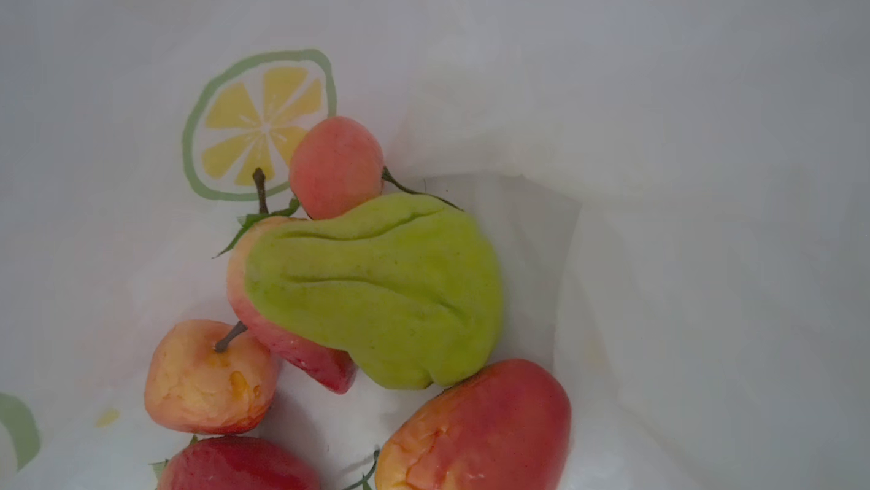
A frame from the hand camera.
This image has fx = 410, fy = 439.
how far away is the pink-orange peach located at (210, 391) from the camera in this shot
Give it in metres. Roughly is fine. 0.17 metres
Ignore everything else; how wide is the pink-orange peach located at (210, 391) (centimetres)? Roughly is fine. 5 centimetres
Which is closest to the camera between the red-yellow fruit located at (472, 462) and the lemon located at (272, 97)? the red-yellow fruit
